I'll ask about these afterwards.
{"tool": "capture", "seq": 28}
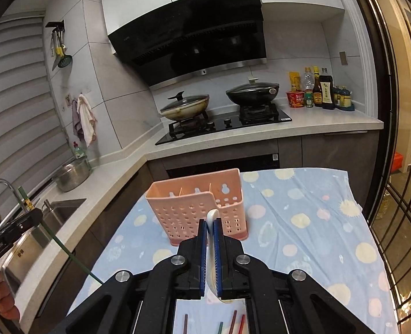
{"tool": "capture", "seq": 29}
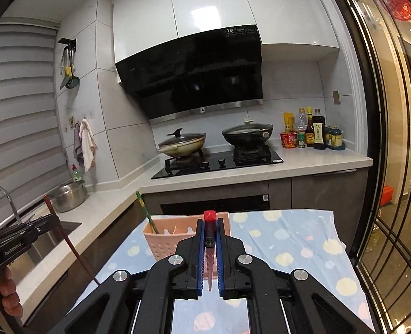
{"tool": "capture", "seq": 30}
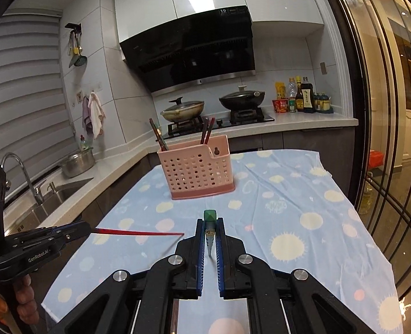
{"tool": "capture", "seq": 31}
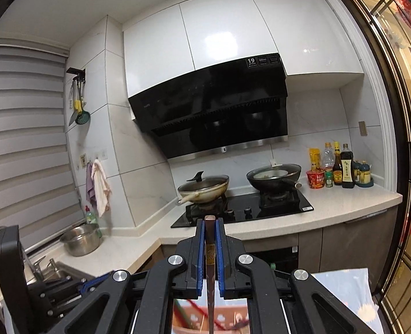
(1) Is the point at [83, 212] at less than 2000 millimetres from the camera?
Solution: yes
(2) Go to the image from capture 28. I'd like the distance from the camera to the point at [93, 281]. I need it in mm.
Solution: 320 millimetres
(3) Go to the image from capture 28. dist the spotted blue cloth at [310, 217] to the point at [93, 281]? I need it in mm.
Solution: 562 millimetres
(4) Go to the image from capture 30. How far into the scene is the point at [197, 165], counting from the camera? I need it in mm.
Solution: 460 millimetres
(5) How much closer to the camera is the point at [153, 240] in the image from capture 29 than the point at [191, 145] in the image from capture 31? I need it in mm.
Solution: 908 millimetres
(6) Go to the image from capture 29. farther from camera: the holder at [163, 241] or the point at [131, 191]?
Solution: the point at [131, 191]
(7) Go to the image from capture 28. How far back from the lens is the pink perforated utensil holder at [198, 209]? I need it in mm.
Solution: 323 millimetres
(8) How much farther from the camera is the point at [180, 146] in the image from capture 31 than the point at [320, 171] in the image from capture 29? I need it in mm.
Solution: 517 millimetres
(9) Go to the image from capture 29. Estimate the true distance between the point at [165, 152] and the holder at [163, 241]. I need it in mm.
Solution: 809 millimetres
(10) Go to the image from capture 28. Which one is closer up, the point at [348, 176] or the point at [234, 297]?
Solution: the point at [234, 297]
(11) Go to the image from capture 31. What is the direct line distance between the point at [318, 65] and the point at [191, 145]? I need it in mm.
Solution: 976 millimetres
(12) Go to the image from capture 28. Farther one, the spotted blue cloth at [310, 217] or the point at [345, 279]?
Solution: the spotted blue cloth at [310, 217]
